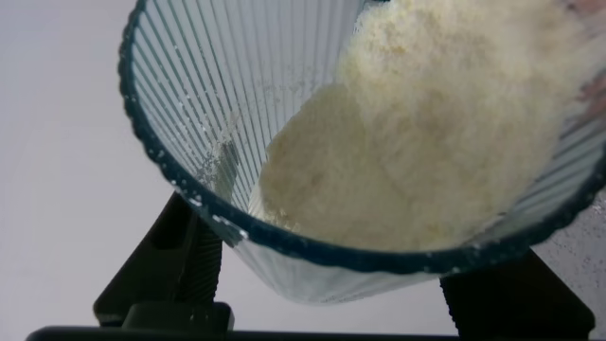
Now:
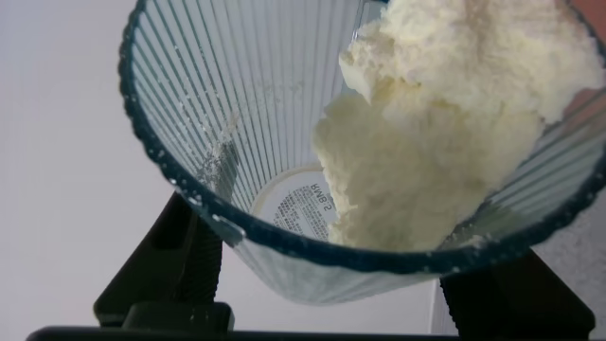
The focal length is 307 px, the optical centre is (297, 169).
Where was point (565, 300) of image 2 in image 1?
on the gripper
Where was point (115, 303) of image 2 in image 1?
on the gripper
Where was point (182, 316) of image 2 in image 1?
on the gripper
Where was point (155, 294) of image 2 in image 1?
on the gripper
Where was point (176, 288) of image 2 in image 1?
on the gripper
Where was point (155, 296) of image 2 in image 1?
on the gripper
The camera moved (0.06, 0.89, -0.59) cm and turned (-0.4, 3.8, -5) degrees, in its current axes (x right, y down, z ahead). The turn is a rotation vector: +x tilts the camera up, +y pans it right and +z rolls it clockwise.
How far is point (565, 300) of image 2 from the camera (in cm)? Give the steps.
Same point in image 1: it moves with the camera, so can't triangulate
Depth ≈ 6.7 cm
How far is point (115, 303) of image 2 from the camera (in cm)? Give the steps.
Same point in image 1: it moves with the camera, so can't triangulate
Depth ≈ 6.5 cm
